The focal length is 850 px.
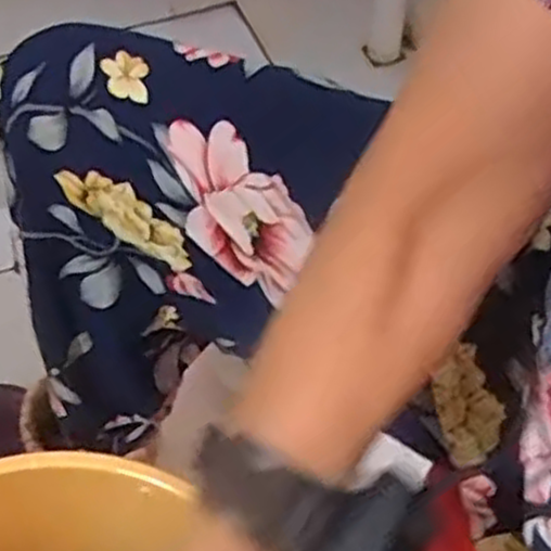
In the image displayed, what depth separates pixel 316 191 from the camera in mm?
482

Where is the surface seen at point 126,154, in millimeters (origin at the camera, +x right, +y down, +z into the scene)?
(-86, -70, 487)

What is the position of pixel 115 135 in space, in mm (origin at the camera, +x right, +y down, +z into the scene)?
(-92, -80, 483)

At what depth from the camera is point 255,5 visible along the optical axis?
1407mm

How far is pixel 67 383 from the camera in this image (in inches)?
23.36

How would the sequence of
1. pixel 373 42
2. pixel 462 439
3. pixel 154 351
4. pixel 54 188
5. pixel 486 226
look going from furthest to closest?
1. pixel 373 42
2. pixel 154 351
3. pixel 54 188
4. pixel 462 439
5. pixel 486 226

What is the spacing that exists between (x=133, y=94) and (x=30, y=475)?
0.239 metres

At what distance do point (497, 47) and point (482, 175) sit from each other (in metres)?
0.051

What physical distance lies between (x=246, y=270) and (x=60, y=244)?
0.134 metres

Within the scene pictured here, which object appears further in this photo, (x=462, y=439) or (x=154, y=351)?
(x=154, y=351)

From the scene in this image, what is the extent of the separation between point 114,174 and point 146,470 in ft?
0.579

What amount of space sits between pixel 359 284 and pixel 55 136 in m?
0.228

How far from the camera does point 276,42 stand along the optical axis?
1.435 meters

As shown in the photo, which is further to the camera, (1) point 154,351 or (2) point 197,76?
(1) point 154,351

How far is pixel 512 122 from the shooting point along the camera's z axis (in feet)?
1.032

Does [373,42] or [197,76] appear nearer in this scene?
[197,76]

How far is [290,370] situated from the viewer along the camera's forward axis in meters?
0.354

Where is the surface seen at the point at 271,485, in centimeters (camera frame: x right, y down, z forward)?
(-0.2, 8.6, 34.9)

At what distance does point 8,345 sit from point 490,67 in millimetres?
790

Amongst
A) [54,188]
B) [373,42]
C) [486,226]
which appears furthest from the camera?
[373,42]

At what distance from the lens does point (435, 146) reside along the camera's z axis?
0.330 m

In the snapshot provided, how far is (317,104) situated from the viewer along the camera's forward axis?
1.607 ft

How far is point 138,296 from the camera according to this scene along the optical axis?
1.896 ft
